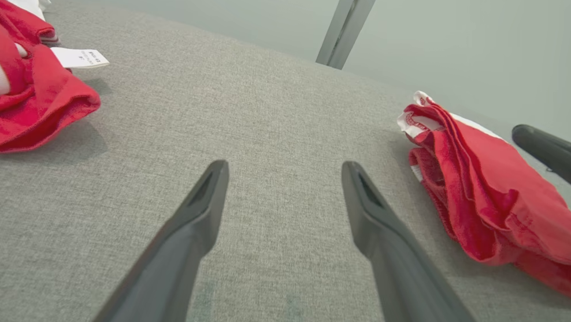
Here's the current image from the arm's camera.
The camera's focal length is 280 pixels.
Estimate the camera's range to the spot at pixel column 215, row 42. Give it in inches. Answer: 14.2
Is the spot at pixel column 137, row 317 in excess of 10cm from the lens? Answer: No.
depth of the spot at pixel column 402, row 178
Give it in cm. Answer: 25.8
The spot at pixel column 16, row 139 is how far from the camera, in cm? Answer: 14.8
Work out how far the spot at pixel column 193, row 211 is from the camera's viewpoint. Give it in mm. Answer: 77
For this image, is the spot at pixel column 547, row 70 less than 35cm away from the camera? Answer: No.
